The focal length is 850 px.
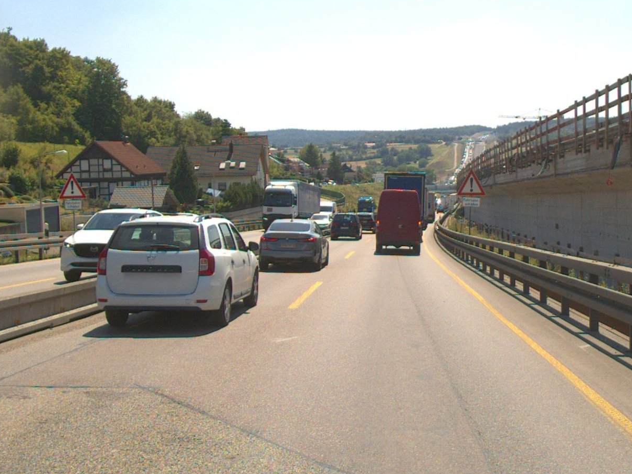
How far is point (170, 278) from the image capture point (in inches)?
433

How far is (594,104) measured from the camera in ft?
80.5

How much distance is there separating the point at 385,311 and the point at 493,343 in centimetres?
369

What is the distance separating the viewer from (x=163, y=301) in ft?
35.8

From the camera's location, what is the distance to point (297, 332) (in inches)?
453

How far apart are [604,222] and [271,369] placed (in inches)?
888

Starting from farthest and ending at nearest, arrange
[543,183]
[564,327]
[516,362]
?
1. [543,183]
2. [564,327]
3. [516,362]

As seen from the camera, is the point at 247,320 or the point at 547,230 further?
the point at 547,230

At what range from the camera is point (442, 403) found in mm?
7094

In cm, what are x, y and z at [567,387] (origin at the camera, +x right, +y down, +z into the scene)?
(229, 131, 761)

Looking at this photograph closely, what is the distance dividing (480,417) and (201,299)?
531 centimetres

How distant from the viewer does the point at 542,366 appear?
28.1 feet

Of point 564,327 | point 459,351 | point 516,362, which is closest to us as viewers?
point 516,362

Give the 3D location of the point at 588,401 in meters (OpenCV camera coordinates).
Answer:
(2.32, 1.34, 7.10)

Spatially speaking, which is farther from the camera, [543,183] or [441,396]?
[543,183]

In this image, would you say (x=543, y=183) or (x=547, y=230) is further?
(x=547, y=230)

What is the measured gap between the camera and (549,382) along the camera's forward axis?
7.93 metres

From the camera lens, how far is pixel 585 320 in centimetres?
1285

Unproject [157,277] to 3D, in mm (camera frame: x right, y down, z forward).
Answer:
(-2007, 495, 11006)

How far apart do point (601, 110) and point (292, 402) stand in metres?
20.0

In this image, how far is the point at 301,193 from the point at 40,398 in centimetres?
6484

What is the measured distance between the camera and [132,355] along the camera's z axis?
31.6 ft

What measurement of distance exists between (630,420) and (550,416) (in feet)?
1.99
